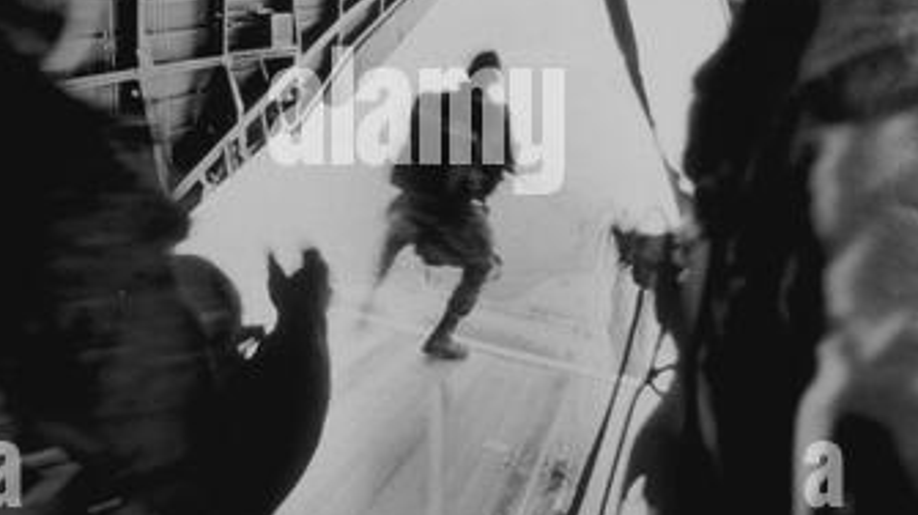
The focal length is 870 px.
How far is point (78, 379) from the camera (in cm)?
465.3
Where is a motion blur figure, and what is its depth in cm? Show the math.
Position in the image: (453, 190)
Edge pixels: (434, 357), (478, 56)
Span in the image = √((478 − 434)² + (357 − 56)²) = 304 px
Actual span ≈ 165.0 cm
Depth = focal length × actual span / span in the image = 870 × 165.0 / 304 = 472.2 cm
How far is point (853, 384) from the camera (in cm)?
402.5
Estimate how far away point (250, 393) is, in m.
4.695
